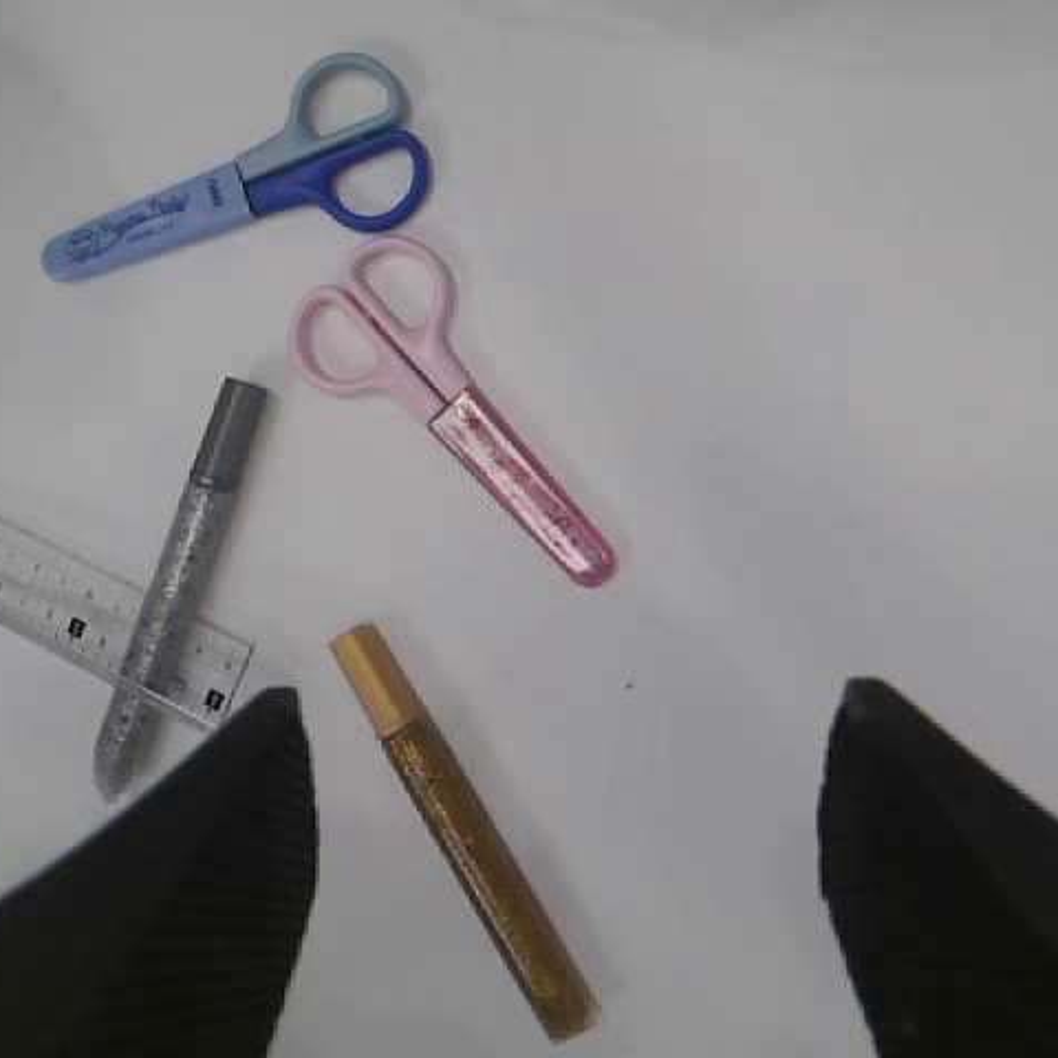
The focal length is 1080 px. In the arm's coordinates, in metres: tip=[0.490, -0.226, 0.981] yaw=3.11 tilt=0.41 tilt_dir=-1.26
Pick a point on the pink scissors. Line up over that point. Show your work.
Pink scissors: pixel (417, 369)
Spot straight below the gripper: (644, 548)
Gap right in the image ≈ -0.068 m
Gap up in the image ≈ 0.053 m
Image right, in the arm's axes = (cos(yaw), sin(yaw)) = (cos(3.11), sin(3.11)) = (-1.000, 0.032)
Image up, in the arm's axes = (-sin(yaw), cos(yaw)) = (-0.032, -1.000)
Move = gap right × image right + gap up × image up = -0.068 × (-1.000, 0.032) + 0.053 × (-0.032, -1.000) = (0.066, -0.055) m
New position = tip + move = (0.490, -0.226) + (0.066, -0.055) = (0.556, -0.281) m
Length of the move = √(0.066² + (-0.055)²) = 0.086 m
Lined up already (within 0.02 m)? 0.086 ≥ 0.02, so no
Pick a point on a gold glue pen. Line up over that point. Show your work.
Gold glue pen: pixel (534, 953)
Spot straight below the gripper: (644, 548)
Gap right in the image ≈ -0.029 m
Gap up in the image ≈ -0.110 m
Image right, in the arm's axes = (cos(yaw), sin(yaw)) = (cos(3.11), sin(3.11)) = (-1.000, 0.032)
Image up, in the arm's axes = (-sin(yaw), cos(yaw)) = (-0.032, -1.000)
Move = gap right × image right + gap up × image up = -0.029 × (-1.000, 0.032) + (-0.110) × (-0.032, -1.000) = (0.033, 0.109) m
New position = tip + move = (0.490, -0.226) + (0.033, 0.109) = (0.523, -0.117) m
Length of the move = √(0.033² + 0.109²) = 0.114 m
Lined up already (within 0.02 m)? 0.114 ≥ 0.02, so no
